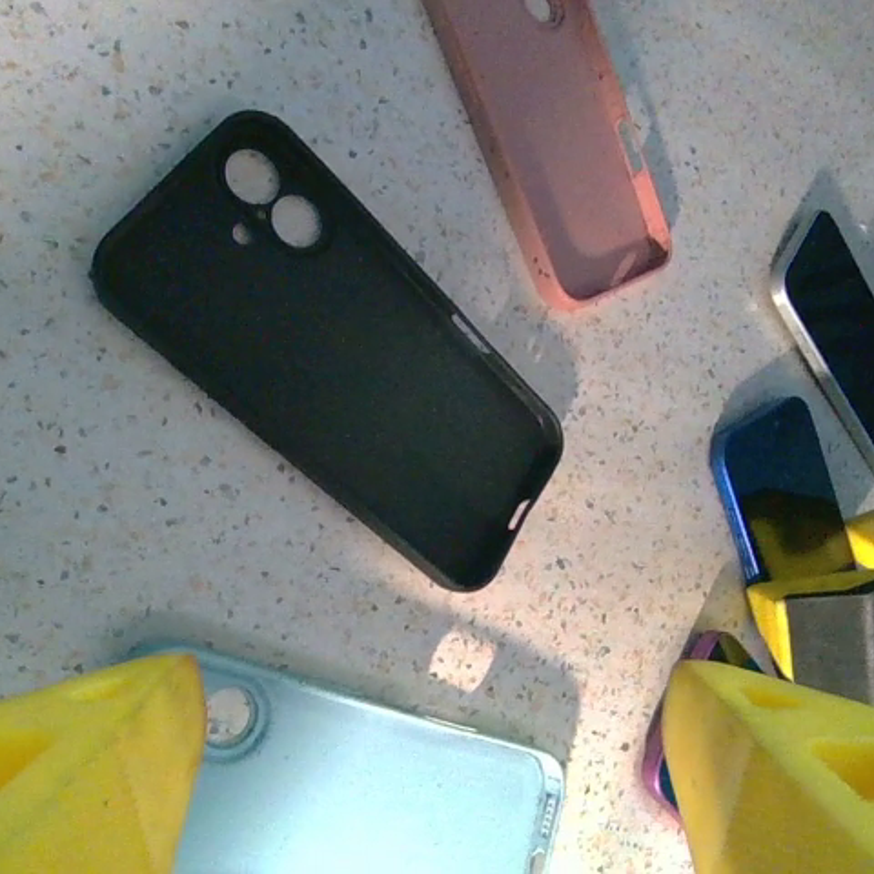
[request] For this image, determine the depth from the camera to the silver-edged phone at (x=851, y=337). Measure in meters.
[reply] About 0.366 m
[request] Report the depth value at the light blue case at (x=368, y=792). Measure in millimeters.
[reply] About 202 mm
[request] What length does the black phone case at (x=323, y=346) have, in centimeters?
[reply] About 15.2 cm
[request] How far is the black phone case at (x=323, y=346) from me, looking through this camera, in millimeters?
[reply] About 211 mm
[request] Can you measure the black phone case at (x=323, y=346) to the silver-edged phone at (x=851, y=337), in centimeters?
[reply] About 29.7 cm
